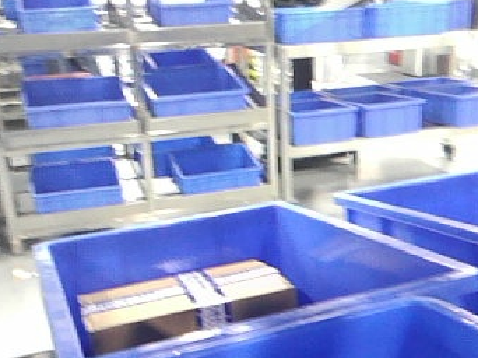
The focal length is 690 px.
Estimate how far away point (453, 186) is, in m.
1.021
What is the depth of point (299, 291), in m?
0.900
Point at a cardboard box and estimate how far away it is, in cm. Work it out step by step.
Pixel: (140, 312)
Edges: (84, 326), (289, 282)
Apparent size = √((289 − 84)² + (326 − 282)²) = 210 px
Actual size ≈ 24.2 cm
Depth = focal length × actual size / apparent size = 690 × 24.2 / 210 = 79.5 cm
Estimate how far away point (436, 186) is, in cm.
101.1
